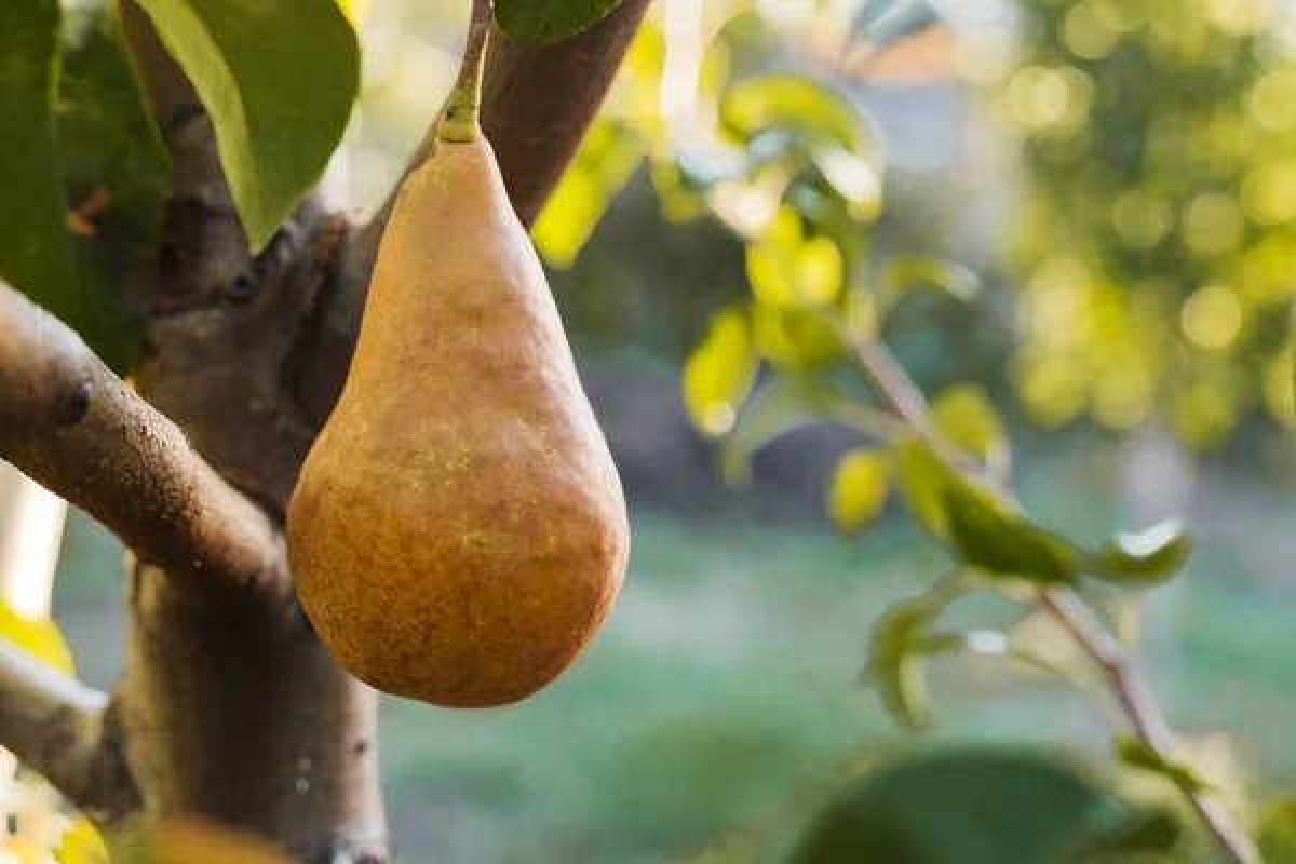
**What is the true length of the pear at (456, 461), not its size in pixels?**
around 12.3 centimeters

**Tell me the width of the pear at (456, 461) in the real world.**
around 5.8 centimeters

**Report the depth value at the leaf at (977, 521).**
around 61.3 centimeters

